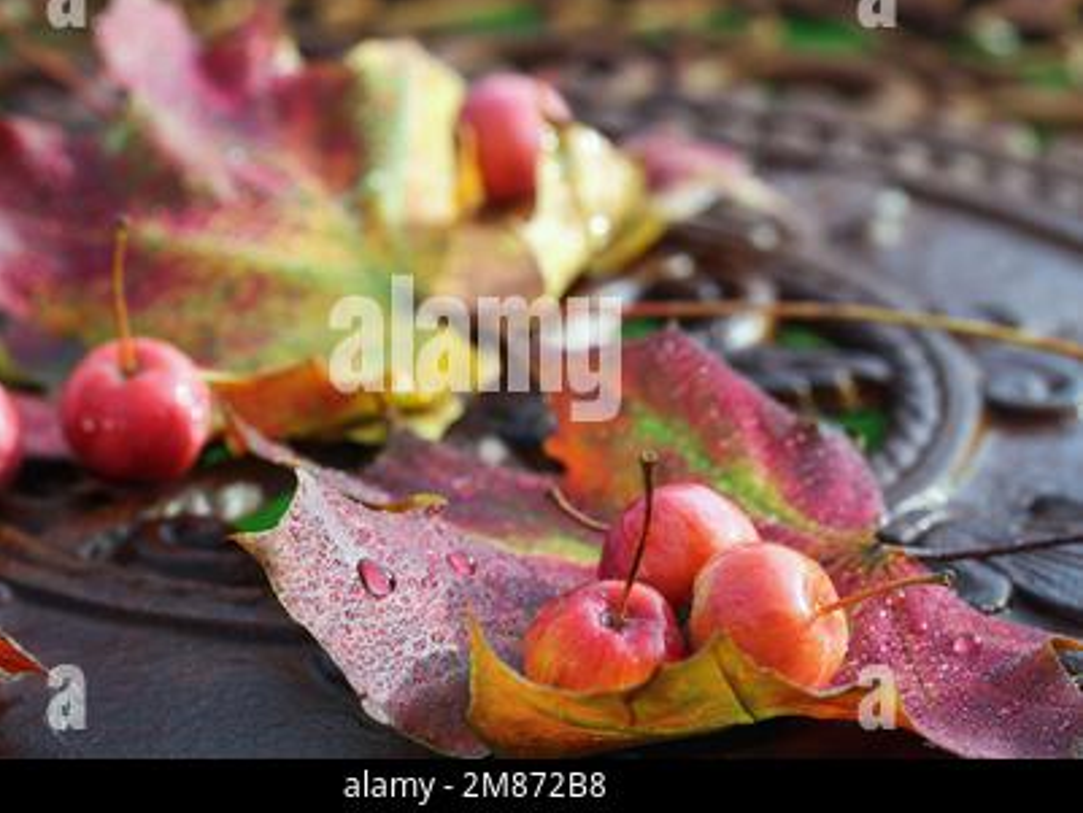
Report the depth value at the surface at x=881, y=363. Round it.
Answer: Approx. 0.50 m
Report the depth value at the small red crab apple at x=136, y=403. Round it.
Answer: Approx. 0.44 m
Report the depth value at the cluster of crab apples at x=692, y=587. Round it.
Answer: Approx. 0.39 m
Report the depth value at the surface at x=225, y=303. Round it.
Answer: Approx. 0.48 m
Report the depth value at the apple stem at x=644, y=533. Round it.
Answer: Approx. 0.38 m
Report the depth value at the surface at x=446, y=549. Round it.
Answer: Approx. 0.40 m
